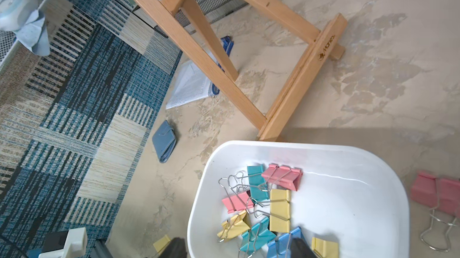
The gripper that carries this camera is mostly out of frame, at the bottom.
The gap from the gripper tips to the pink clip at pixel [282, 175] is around 19.4 centimeters.
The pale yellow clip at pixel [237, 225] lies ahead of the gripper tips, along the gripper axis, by 14.8 centimeters.
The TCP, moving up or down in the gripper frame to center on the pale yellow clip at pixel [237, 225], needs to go 15.2 centimeters down.
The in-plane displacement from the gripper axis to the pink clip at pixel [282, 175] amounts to 6.2 centimeters right and 8.1 centimeters down.
